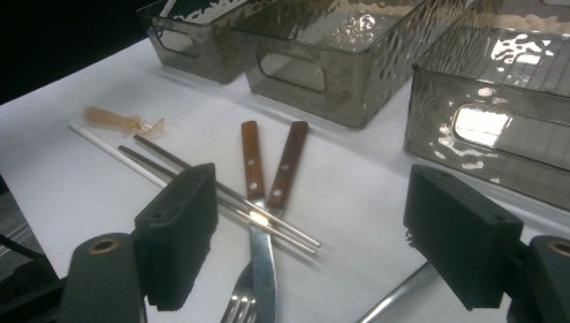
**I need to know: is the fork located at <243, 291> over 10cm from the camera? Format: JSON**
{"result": true}

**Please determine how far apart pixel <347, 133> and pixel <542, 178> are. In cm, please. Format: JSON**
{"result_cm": 14.1}

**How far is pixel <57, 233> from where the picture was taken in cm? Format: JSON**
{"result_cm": 24.2}

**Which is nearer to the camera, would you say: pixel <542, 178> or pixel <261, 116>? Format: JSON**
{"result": "pixel <542, 178>"}

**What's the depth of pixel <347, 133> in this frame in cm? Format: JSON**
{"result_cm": 27.0}

